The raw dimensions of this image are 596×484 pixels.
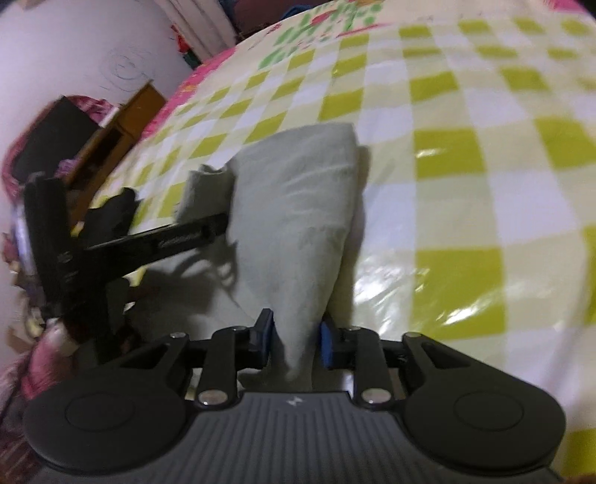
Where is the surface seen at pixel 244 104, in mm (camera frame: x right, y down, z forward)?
(-86, -258, 446)

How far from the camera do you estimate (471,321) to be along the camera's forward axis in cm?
11.7

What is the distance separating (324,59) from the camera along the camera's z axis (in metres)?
0.386

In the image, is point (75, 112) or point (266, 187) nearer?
point (266, 187)

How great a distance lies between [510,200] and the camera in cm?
13.5

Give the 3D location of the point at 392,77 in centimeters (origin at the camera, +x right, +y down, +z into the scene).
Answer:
(11.6, -20.0, 26.8)

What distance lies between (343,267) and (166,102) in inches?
67.04

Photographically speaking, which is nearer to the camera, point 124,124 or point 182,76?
point 124,124

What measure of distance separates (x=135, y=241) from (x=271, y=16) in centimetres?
218.3

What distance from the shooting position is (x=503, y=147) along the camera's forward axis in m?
0.153

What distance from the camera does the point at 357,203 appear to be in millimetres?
197

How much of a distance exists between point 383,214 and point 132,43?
2510mm

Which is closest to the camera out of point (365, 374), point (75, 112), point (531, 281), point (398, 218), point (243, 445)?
point (243, 445)

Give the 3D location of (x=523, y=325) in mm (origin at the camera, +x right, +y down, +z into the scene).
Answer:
(112, 37, 97)

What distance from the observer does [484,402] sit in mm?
46

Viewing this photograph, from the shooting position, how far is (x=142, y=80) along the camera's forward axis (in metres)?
1.678

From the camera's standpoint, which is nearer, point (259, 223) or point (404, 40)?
point (259, 223)

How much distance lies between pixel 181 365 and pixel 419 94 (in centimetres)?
29.5

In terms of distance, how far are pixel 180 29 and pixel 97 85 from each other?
2.808 ft

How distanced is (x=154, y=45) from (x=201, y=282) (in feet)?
8.384

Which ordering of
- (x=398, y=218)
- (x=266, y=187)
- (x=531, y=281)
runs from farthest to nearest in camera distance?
(x=266, y=187), (x=398, y=218), (x=531, y=281)

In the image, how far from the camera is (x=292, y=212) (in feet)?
0.556

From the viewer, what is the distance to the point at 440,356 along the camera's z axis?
74mm
